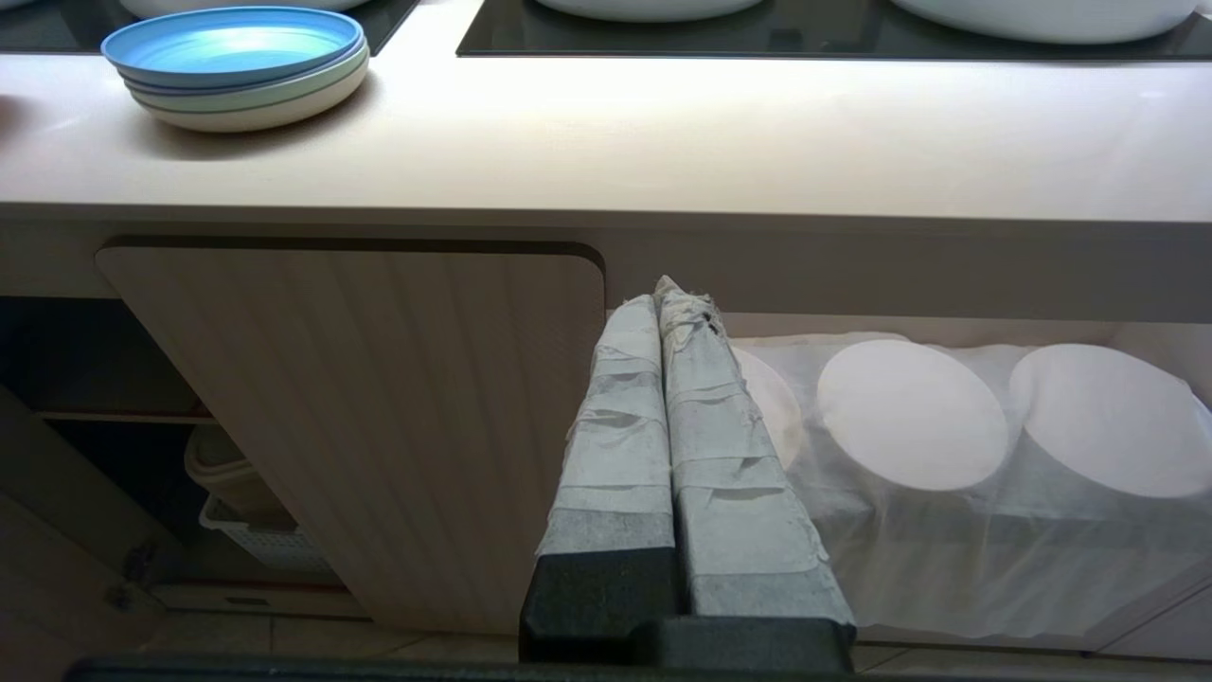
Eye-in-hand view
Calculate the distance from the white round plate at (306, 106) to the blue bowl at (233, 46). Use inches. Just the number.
5.6
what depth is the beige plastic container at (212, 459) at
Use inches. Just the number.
34.1
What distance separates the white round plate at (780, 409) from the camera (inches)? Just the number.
31.2
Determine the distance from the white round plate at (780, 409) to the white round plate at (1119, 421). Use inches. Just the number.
16.7
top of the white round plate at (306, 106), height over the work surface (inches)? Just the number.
0.7
